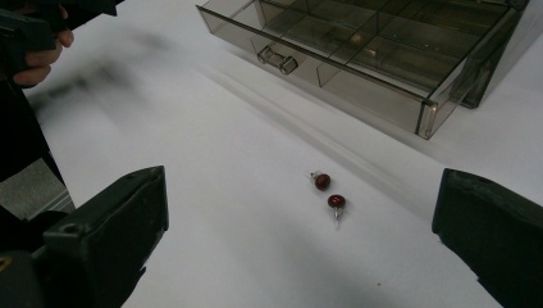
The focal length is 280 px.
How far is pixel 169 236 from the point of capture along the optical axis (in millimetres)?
199

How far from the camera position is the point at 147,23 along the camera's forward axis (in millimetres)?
421

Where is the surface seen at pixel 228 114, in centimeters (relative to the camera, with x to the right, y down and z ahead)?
(-3.9, -3.6, 25.6)

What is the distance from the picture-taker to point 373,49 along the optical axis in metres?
0.225

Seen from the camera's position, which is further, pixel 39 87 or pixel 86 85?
pixel 39 87

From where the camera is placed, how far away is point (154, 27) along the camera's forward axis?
0.407 metres

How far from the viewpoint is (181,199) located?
216 mm

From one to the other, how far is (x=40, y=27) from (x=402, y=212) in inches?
11.72

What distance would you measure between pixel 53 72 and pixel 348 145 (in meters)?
0.447

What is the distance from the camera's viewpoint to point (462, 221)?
7.5 centimetres

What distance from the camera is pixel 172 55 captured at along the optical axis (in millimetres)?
345

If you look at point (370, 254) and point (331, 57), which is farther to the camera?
point (331, 57)

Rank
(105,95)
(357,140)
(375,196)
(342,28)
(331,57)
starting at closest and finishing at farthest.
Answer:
1. (375,196)
2. (357,140)
3. (342,28)
4. (331,57)
5. (105,95)

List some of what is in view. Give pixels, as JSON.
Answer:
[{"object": "small clear handle", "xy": [278, 60]}]

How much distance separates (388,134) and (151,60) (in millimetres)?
298

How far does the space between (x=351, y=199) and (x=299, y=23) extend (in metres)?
0.181

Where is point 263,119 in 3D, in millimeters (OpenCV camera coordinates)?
(-7, -29, 241)

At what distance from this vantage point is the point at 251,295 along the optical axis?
162 millimetres
